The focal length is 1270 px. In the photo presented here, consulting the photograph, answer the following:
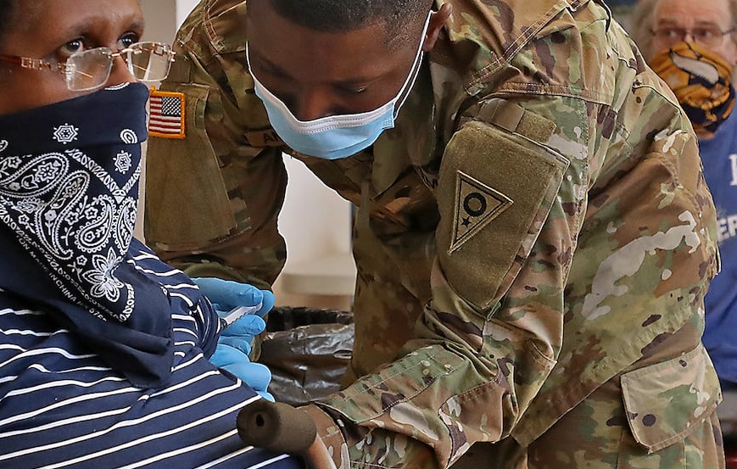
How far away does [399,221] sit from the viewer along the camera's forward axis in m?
1.73

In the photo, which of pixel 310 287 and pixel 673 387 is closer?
pixel 673 387

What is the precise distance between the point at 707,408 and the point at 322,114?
713 millimetres

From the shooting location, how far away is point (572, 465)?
1704 mm

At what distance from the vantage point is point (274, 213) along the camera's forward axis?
1.89m

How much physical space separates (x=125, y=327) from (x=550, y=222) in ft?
1.56

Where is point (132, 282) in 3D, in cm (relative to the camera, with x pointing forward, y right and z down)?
(133, -24, 5)

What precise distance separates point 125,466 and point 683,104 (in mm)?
1701

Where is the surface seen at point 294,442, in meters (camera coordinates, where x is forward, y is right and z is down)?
(1.06, -0.06, 0.17)

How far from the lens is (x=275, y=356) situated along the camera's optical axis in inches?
97.5

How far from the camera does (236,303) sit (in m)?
1.61

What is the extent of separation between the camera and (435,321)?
1.40 metres

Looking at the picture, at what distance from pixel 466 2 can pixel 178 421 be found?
59 centimetres

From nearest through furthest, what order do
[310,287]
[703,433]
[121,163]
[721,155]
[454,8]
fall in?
[121,163]
[454,8]
[703,433]
[721,155]
[310,287]

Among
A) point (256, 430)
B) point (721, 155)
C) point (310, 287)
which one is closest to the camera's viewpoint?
point (256, 430)

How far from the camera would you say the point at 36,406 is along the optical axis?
1.12m

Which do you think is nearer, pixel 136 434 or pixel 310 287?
pixel 136 434

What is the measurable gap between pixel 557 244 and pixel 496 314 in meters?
0.10

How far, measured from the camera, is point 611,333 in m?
1.65

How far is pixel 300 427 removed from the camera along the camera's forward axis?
1059 millimetres

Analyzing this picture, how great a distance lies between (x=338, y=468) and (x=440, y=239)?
30 centimetres

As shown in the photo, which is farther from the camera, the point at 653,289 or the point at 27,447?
the point at 653,289

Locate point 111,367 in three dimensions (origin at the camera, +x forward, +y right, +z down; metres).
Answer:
(1.21, -0.24, 0.12)
